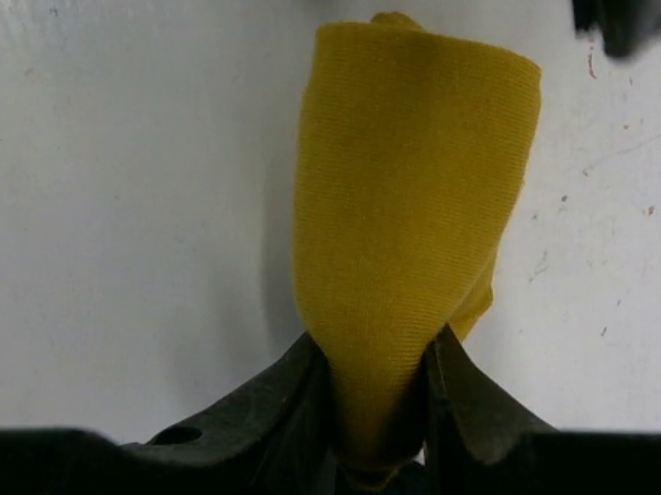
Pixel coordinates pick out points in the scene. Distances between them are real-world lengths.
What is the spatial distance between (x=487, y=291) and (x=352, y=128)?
0.068m

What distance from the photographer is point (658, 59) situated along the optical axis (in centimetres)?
15.5

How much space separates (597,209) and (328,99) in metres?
0.095

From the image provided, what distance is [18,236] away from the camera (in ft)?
0.435

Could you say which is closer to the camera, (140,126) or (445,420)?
(445,420)

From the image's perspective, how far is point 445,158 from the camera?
0.341 feet

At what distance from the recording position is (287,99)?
0.137 m

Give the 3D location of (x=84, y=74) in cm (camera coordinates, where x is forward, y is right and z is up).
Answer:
(12.7, -5.0, 3.5)

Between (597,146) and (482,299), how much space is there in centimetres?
5.5

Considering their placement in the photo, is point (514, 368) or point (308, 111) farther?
point (514, 368)

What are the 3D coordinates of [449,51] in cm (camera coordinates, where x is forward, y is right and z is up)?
(10.2, 2.1, 3.4)

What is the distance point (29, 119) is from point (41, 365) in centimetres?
5.5

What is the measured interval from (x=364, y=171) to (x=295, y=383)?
38 mm

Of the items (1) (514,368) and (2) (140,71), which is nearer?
(2) (140,71)

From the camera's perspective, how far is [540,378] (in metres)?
0.174

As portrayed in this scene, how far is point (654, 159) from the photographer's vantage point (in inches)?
6.42

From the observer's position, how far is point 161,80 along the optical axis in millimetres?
130

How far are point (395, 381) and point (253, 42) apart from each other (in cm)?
8.0

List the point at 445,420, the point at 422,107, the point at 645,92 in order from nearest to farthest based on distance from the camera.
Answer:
the point at 445,420
the point at 422,107
the point at 645,92

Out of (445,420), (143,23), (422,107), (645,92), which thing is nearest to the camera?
(445,420)

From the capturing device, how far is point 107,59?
0.417 feet

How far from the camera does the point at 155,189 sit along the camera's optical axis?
0.136 meters

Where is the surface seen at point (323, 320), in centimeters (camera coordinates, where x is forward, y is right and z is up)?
(11.1, -0.1, -1.4)
